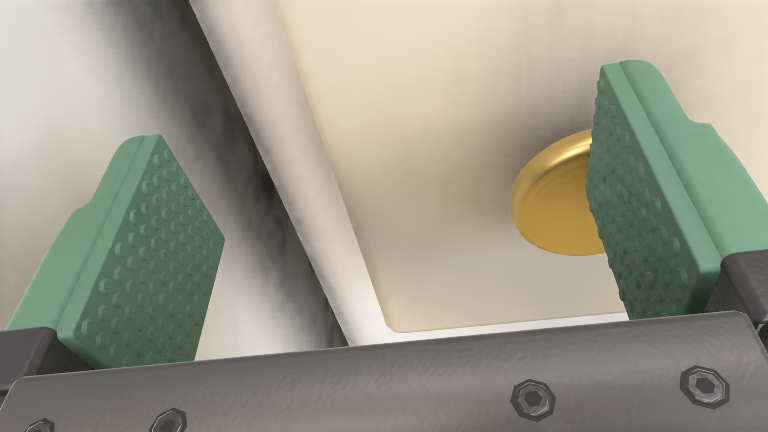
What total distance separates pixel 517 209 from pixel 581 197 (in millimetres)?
17

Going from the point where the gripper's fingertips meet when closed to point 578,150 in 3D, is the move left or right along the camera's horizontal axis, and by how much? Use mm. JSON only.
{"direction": "right", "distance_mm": 49}

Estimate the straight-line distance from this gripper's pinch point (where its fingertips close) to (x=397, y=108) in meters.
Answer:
0.037

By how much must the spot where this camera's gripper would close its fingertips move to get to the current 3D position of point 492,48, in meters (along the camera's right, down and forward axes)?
(0.029, -0.033, 0.017)

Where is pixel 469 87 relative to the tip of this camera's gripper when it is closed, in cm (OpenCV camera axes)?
(2.4, -2.4, 2.6)

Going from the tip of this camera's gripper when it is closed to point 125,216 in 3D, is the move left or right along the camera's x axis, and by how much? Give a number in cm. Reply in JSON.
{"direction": "left", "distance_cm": 5.0}

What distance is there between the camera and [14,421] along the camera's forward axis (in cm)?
7.1

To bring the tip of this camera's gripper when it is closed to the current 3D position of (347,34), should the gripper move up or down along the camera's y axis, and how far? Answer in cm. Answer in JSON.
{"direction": "up", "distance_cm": 3.6}

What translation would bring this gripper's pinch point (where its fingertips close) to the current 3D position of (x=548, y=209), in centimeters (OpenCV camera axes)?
(4.6, 1.0, 2.3)

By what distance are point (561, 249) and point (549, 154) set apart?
3.7 centimetres

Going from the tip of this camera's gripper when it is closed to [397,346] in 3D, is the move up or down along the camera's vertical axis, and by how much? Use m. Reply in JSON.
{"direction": "down", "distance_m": 0.028}

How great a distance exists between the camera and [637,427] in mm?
57

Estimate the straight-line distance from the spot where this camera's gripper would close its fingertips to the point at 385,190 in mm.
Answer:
57

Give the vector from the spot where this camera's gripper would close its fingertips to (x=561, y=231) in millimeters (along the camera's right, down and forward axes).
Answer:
(52, 17, 30)

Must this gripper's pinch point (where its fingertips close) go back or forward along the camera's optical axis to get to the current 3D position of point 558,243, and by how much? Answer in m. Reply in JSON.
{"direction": "forward", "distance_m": 0.034}

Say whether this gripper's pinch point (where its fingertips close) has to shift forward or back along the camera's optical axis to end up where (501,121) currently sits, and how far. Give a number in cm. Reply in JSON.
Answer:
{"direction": "forward", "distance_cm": 3.5}

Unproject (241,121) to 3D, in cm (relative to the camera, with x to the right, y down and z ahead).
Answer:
(-8.2, -5.4, 31.5)

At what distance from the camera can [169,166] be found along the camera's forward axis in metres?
0.126

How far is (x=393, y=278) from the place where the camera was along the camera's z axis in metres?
0.225

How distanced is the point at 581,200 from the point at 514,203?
18 millimetres
